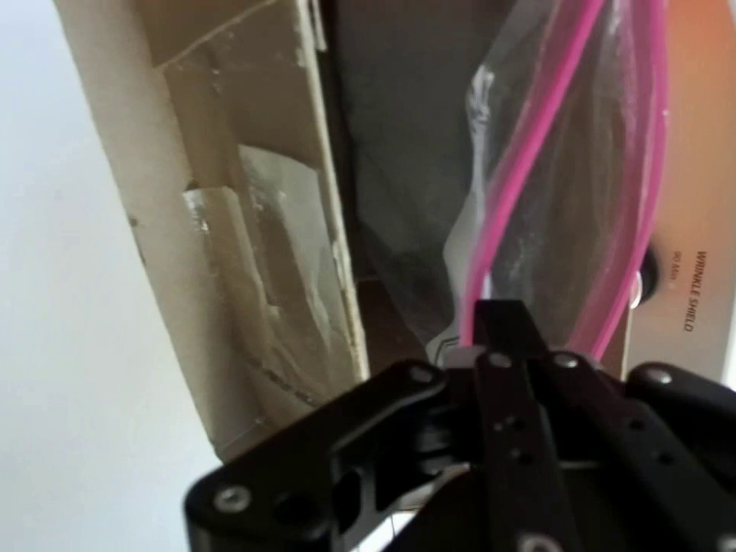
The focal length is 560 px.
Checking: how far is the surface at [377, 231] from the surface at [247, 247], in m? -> 0.175 m
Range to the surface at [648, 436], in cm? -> 9.1 cm
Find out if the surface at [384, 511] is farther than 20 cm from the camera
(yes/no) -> no
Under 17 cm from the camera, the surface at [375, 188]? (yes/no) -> no
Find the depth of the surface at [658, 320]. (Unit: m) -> 0.315 m
